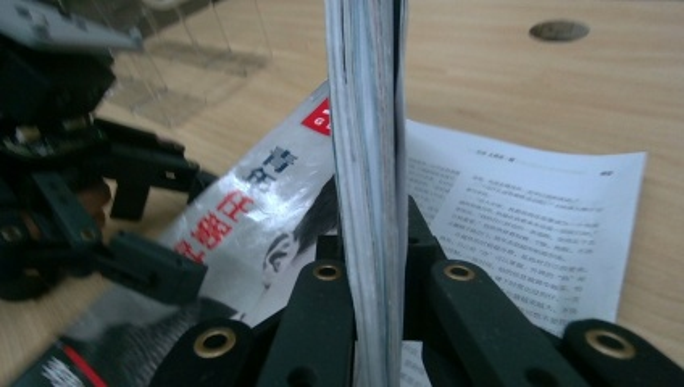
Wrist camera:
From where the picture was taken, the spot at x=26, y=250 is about 16 centimetres away.
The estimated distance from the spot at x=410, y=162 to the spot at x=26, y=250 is 21 centimetres.
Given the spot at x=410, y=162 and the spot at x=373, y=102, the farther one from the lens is the spot at x=410, y=162.
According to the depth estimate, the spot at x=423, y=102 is 29 centimetres from the camera.
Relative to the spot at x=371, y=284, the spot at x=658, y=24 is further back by 23 centimetres.
